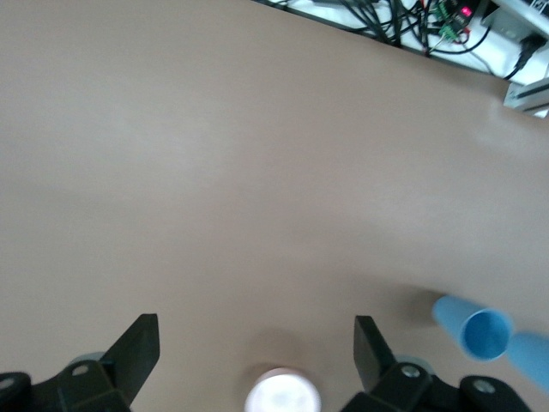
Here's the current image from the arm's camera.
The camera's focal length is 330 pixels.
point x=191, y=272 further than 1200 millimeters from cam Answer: no
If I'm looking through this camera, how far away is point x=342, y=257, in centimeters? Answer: approx. 58.9 centimeters
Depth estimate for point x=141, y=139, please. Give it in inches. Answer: approx. 22.1 inches
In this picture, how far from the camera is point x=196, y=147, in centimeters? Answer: approx. 56.5 centimeters
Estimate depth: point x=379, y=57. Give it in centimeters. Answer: approx. 56.3 centimeters
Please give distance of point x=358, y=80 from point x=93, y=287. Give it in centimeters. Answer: approx. 58.4 centimeters
